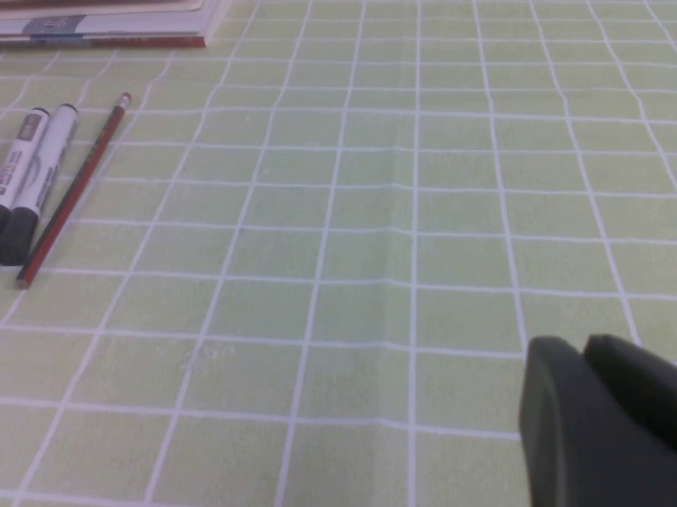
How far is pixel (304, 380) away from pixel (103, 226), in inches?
6.1 in
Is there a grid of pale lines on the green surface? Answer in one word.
Yes
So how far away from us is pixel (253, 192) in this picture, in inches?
14.3 in
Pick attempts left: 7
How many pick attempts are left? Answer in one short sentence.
There are 7 pick attempts left.
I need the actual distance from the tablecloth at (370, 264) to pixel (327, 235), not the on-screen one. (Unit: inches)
1.3 in
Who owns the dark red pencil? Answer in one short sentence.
The photo can't show who owns the pencil.
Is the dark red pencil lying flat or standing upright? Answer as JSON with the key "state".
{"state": "lying flat"}
